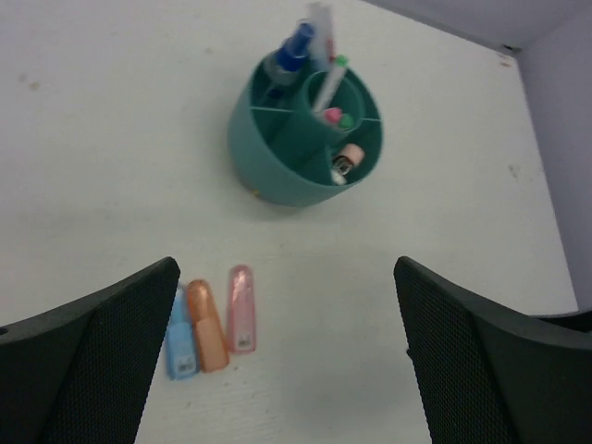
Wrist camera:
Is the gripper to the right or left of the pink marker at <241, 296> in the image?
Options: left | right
right
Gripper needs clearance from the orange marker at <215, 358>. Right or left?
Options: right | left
right
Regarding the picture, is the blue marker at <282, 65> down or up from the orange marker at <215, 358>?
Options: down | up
up
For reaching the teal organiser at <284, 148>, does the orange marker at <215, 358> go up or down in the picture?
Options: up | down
up
